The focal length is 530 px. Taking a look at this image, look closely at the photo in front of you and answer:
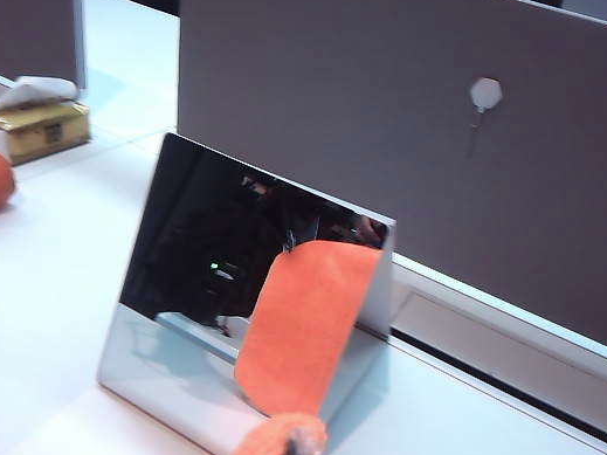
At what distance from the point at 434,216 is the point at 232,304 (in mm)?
325

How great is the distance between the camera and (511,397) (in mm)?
535

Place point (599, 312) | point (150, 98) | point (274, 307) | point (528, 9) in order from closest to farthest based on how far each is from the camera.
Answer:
1. point (274, 307)
2. point (528, 9)
3. point (599, 312)
4. point (150, 98)

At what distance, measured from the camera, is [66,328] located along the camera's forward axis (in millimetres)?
522

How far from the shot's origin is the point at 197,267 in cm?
41.6

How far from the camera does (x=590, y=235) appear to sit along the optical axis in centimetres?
55.5

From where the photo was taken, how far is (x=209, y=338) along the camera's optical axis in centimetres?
41.9

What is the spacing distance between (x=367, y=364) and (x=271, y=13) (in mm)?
421

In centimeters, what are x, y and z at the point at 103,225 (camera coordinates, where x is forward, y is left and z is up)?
(67.4, 24.7, 0.3)

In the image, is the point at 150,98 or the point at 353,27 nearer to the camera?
the point at 353,27

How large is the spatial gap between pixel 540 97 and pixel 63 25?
2.276 ft

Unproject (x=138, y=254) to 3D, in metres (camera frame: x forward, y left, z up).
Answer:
(0.437, 0.133, -0.022)

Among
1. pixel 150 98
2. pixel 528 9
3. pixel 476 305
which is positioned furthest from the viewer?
pixel 150 98

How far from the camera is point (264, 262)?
39.2 cm

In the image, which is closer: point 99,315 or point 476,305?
point 99,315

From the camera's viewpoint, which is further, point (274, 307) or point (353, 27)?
point (353, 27)

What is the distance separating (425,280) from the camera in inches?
26.92

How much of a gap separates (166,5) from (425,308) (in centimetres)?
164.0

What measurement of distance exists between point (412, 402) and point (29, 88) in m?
0.654

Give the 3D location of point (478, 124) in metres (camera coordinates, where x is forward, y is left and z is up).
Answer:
(0.569, -0.189, 0.111)

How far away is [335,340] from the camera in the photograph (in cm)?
37.0

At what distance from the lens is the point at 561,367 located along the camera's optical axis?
583 mm

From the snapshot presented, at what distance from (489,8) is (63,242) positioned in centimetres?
52.5
